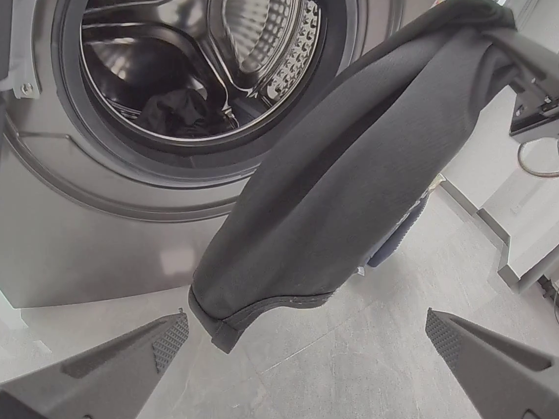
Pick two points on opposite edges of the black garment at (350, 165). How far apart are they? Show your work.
Actual size ≈ 7.1 cm
Endpoints: (300, 120), (404, 215)
Apparent size = √((404 − 300)² + (215 − 120)²) = 141 px
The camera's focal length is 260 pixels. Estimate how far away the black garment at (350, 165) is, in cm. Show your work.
Depth = focal length × actual size / apparent size = 260 × 7.1 / 141 = 13.1 cm
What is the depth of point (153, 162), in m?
0.26
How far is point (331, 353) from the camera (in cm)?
53.2
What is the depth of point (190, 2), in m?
0.37
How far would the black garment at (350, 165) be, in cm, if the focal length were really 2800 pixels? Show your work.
Depth = focal length × actual size / apparent size = 2800 × 7.1 / 141 = 141.0 cm
